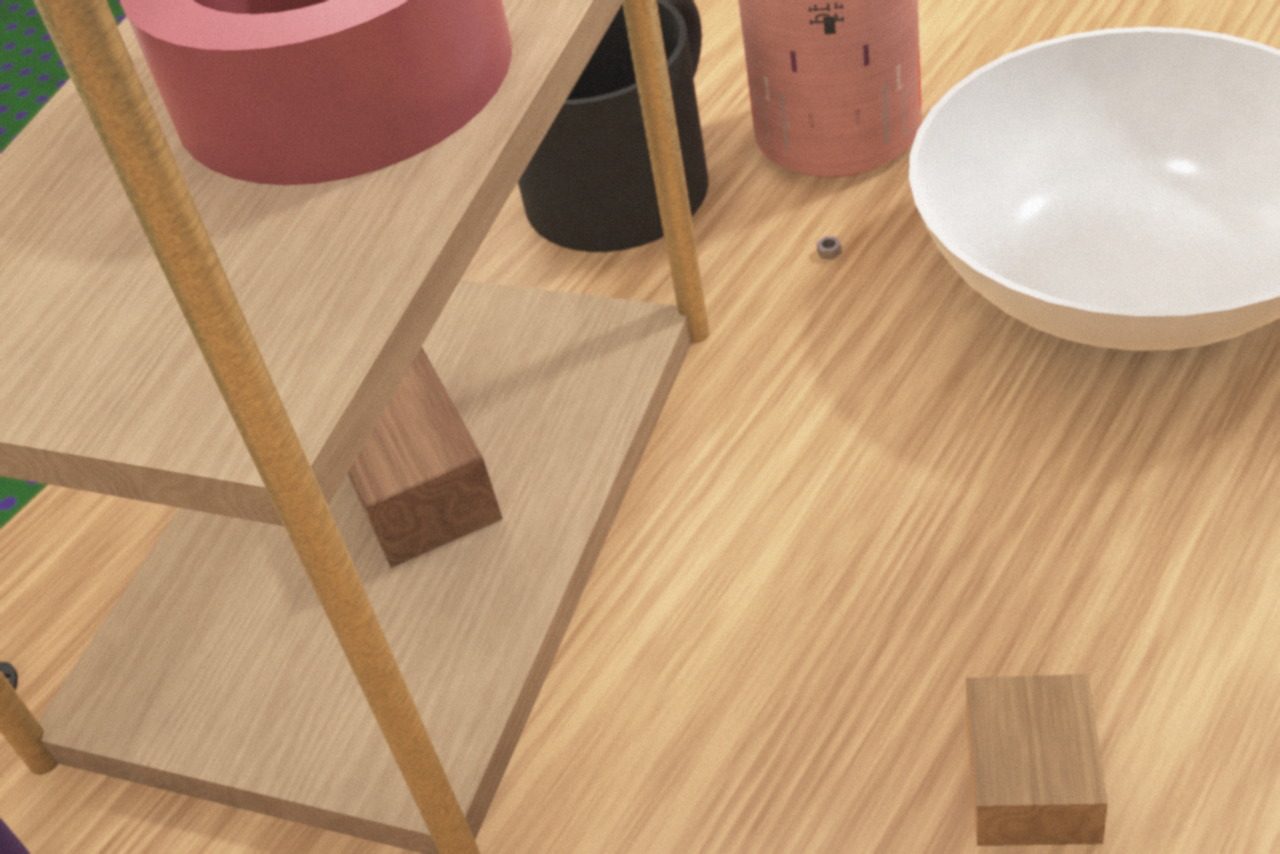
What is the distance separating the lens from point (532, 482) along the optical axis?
626 mm

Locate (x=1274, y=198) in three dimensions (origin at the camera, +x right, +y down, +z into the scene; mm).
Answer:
(263, -95, 674)

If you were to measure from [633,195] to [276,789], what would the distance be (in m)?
0.31

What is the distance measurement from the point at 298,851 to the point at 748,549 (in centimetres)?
19.3

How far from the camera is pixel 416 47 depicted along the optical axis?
1.544ft

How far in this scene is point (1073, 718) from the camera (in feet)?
1.67

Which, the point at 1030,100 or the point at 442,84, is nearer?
the point at 442,84

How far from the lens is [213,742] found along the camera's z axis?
56.4cm

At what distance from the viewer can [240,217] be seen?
1.583 ft

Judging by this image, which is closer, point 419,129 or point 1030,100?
point 419,129

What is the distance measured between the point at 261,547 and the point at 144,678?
0.07 meters

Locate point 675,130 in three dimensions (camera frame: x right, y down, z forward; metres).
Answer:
(0.013, -0.112, 0.614)

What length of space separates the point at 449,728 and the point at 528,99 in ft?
0.70

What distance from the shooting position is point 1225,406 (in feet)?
2.04

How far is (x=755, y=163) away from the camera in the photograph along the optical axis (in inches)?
30.20

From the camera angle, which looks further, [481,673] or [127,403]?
[481,673]

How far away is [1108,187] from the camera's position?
70.9cm

